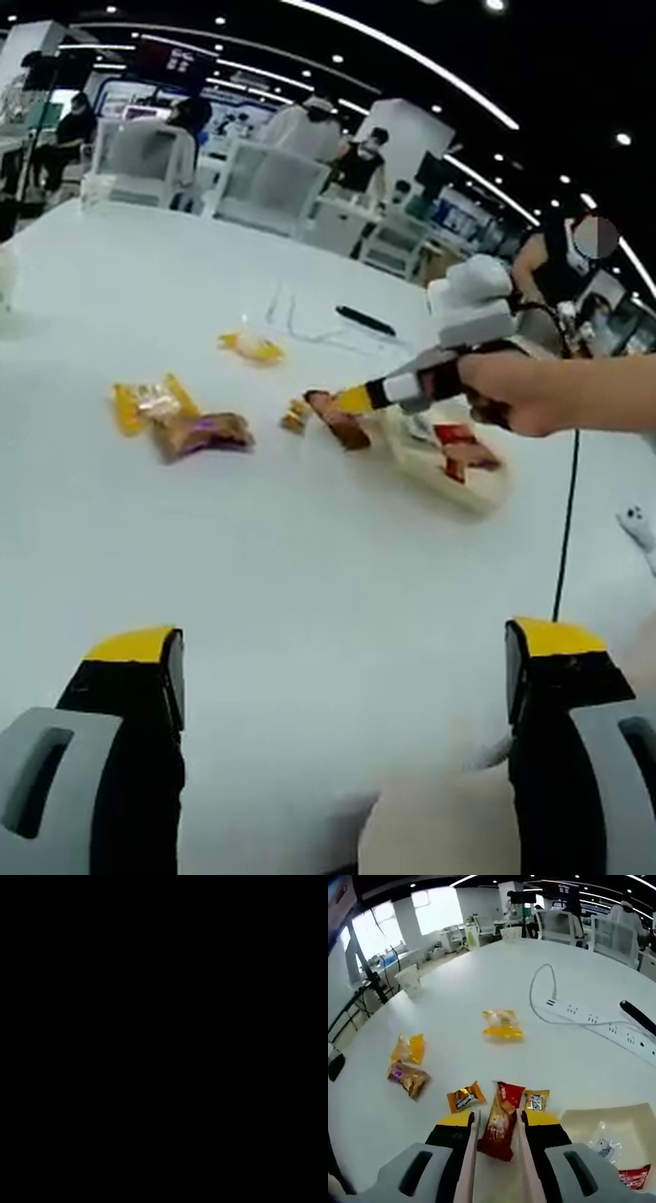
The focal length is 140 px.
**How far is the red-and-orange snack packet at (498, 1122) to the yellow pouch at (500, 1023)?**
roughly 13.0 cm

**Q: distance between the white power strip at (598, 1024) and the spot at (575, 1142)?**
Estimated: 19.3 cm.

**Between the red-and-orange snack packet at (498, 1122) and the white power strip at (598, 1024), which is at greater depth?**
The white power strip is further.

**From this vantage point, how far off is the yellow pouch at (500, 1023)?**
Its depth is about 20.3 cm.

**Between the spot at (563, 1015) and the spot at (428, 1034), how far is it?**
Approximately 24.1 cm.

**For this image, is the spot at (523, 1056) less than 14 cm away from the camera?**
no

